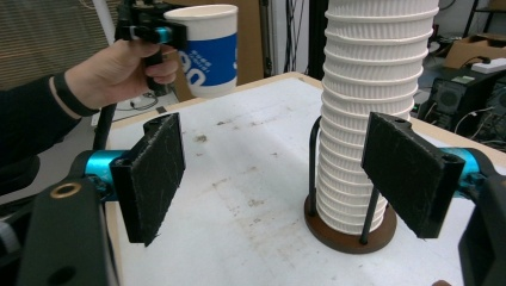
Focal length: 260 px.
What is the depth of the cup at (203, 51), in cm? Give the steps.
Real size ≈ 6.2 cm
Edge pixels: (179, 51), (236, 51)
Size in pixels = 236 - 179 = 57 px
Distance = focal length · real size / size in pixels = 260 · 6.2 / 57 = 28.3 cm
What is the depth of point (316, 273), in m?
0.264
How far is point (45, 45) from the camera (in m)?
1.962
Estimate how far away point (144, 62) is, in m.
0.344
